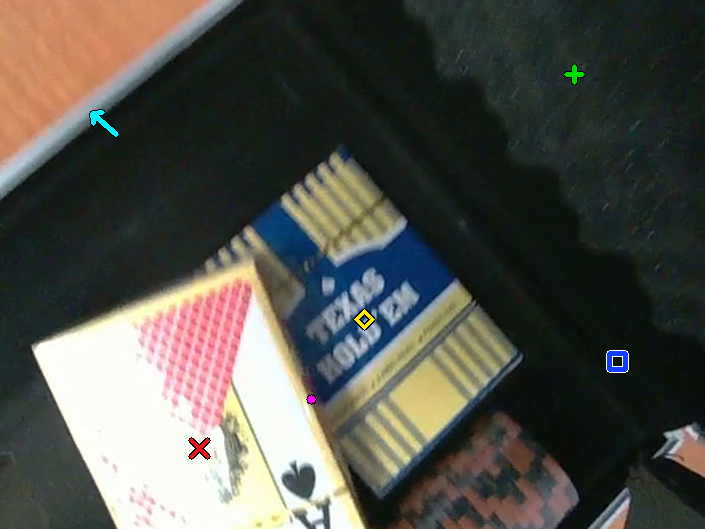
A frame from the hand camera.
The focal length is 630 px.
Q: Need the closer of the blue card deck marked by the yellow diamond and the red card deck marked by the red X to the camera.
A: The red card deck.
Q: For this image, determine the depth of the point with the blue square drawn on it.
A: About 20.4 cm.
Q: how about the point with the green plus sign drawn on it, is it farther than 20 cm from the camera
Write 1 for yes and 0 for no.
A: 0
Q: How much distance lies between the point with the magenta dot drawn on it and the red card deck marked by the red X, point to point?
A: About 3.2 cm.
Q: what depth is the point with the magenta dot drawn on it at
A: About 17.0 cm.
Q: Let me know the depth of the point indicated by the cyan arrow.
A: About 17.9 cm.
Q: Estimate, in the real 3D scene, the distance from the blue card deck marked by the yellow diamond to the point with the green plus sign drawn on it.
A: About 9.5 cm.
